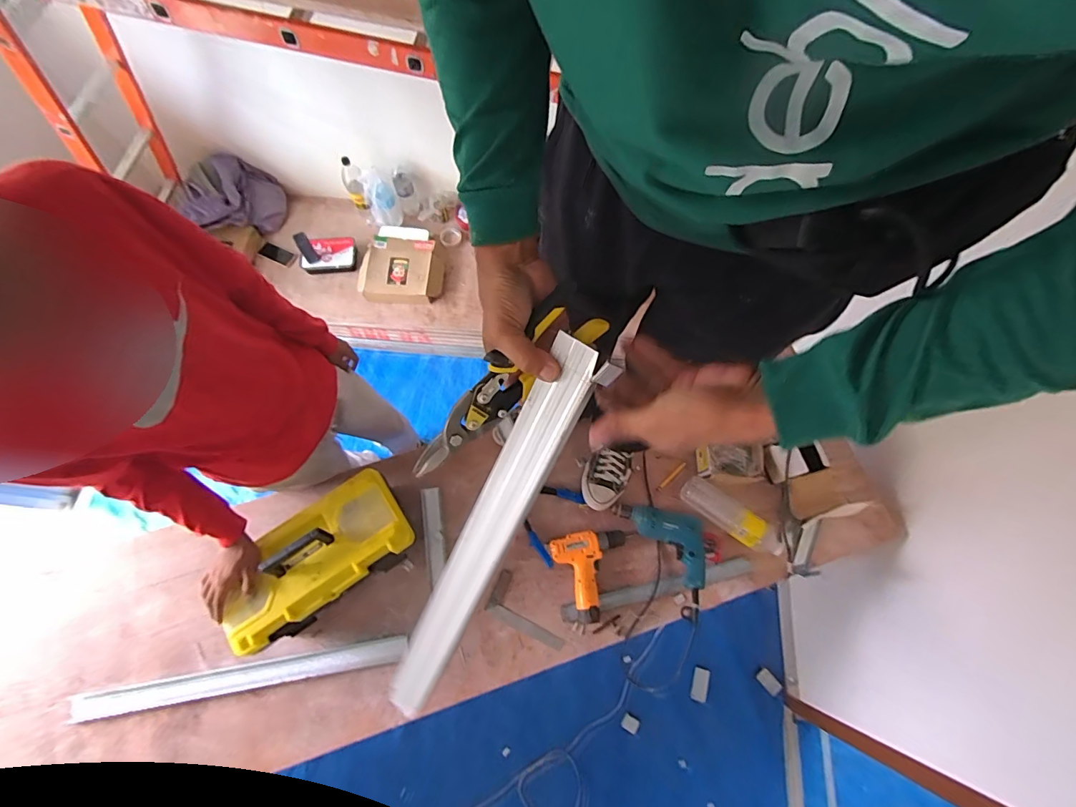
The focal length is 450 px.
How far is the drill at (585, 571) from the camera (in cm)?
109.4
